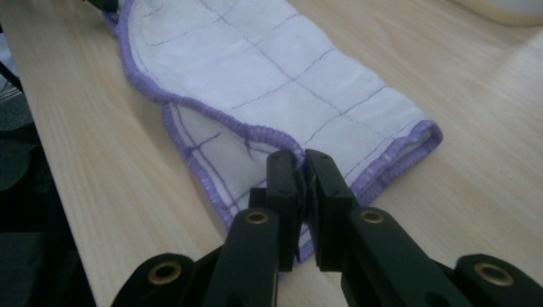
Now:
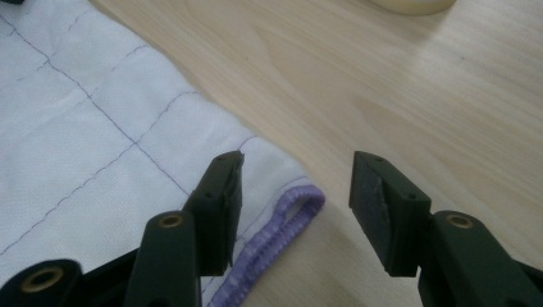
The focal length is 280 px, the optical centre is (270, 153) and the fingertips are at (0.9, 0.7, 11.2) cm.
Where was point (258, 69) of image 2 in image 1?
[380, 48]
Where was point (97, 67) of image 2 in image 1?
[262, 25]
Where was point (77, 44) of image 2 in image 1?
[247, 7]
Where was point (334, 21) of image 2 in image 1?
[444, 22]
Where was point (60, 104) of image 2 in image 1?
[232, 47]
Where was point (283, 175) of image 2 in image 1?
[414, 114]
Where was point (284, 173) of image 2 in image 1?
[414, 113]
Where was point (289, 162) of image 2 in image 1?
[415, 108]
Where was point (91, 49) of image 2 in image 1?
[258, 11]
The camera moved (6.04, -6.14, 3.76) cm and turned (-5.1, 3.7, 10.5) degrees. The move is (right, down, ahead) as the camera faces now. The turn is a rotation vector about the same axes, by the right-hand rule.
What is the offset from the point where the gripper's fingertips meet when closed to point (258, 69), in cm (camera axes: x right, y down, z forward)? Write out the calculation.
Same point in image 1: (380, 48)
Lens distortion: small
Without the rotation = (380, 48) rotated by (5.1, -3.7, -10.5) degrees = (340, 4)
Disparity in x = 340 - 258 = 82 px
Pixels from centre = 340 - 270 = 70 px
Depth = (focal length * move right - pixels from centre * move ahead) / disparity = (280 * 6.04 - 70 * 3.76) / 82 = (1691.2 - 263.2) / 82 = 1428 / 82 = 17.4 cm
Right of the camera = (x - centre x) * depth / focal length = (258 - 270) * 17.4 / 280 = -0.7 cm
Down from the camera = (y - centre y) * depth / focal length = (69 - 153) * 17.4 / 280 = -5.2 cm
Offset = (right, down, depth) - fingertips = (-0.7, -5.2, 17.4) - (0.9, 0.7, 11.2) = (-1.6, -5.9, 6.2) cm
Would the fingertips close on that exact spot? no
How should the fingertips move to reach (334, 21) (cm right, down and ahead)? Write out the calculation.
Same point in image 1: (444, 22)
Lens distortion: small
Without the rotation = (444, 22) rotated by (5.1, -3.7, -10.5) degrees = (399, -33)
Disparity in x = 399 - 334 = 65 px
Pixels from centre = 399 - 270 = 129 px
Depth = (focal length * move right - pixels from centre * move ahead) / disparity = (280 * 6.04 - 129 * 3.76) / 65 = (1691.2 - 485.04) / 65 = 1206.16 / 65 = 18.6 cm
Right of the camera = (x - centre x) * depth / focal length = (334 - 270) * 18.6 / 280 = 4.3 cm
Down from the camera = (y - centre y) * depth / focal length = (21 - 153) * 18.6 / 280 = -8.8 cm
Offset = (right, down, depth) - fingertips = (4.3, -8.8, 18.6) - (0.9, 0.7, 11.2) = (3.4, -9.5, 7.4) cm
Would the fingertips close on that exact spot? no
